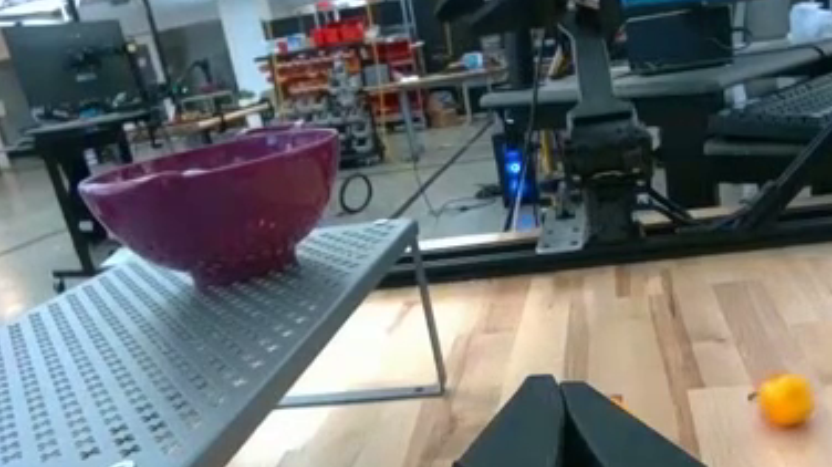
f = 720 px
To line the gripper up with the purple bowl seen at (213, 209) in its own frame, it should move 6.4in left and 1.5in down.
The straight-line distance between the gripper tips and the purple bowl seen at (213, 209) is 12.9in.
